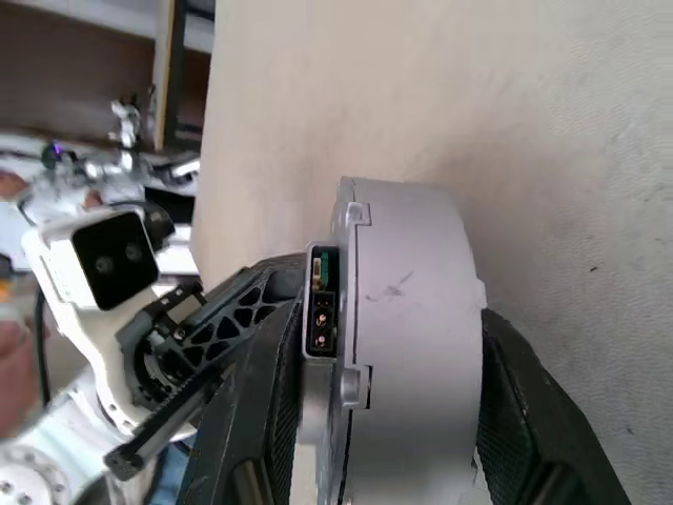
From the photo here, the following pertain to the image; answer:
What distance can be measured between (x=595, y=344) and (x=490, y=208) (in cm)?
5.3

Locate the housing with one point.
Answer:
[404, 315]

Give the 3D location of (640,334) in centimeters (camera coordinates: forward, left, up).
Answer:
(9.2, -7.0, -1.8)

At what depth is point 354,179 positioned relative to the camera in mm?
98

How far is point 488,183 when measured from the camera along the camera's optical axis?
0.454 ft

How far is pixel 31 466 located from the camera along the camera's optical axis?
21.2 cm

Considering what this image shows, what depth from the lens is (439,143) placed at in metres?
0.164

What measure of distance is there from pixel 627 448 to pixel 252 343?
8.6 cm

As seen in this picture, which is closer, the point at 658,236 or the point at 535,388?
the point at 535,388

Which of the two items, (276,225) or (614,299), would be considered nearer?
(614,299)

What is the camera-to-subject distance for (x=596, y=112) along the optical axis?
4.16 inches

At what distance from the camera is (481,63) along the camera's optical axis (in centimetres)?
14.5

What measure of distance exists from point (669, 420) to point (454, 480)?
0.051 metres

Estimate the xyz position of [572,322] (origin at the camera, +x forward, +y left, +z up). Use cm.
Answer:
(10.6, -6.3, -1.8)

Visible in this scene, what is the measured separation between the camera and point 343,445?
71 mm

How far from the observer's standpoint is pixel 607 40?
10.5 cm

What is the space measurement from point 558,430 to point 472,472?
0.018 metres

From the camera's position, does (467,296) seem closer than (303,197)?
Yes
